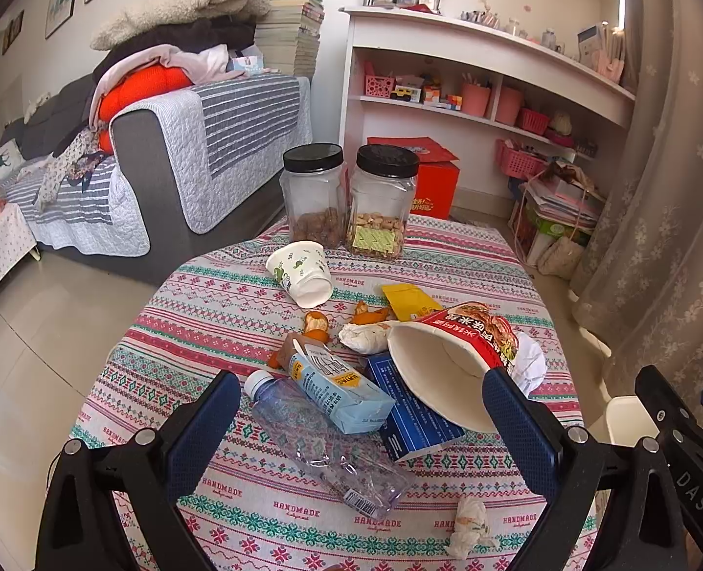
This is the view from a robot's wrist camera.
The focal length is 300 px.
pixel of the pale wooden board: No pale wooden board in view.
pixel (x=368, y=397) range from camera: 24.2 cm.
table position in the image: (x=211, y=302)
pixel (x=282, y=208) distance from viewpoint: 107.3 cm.
